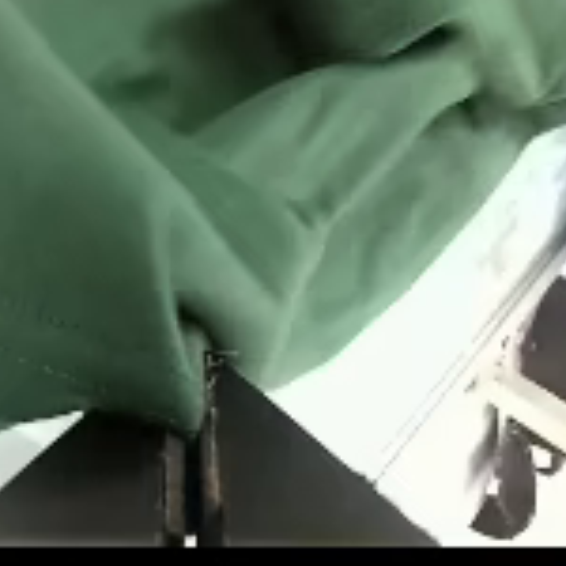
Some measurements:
is the surface at (499, 277) behind the surface at (315, 409) depth-wise
Answer:
Yes
is the surface at (13, 447) behind the surface at (556, 167) depth-wise
Answer:
No
Range to the surface at (450, 367)? [centimetres] A rough figure will do.
Answer:
62 cm
I'd like the distance from the camera to the surface at (541, 315). [centimetres] A rough figure will do.
Answer:
70 cm
Does the surface at (492, 213) lie beyond 30 cm of the camera?
Answer:
Yes
How far is the surface at (315, 409) from the surface at (450, 367)? [centimetres] A rough figure will do.
Answer:
17 cm
Please give distance of the surface at (13, 447) from the surface at (499, 277). [centimetres] A rough figure will do.
Answer:
43 cm
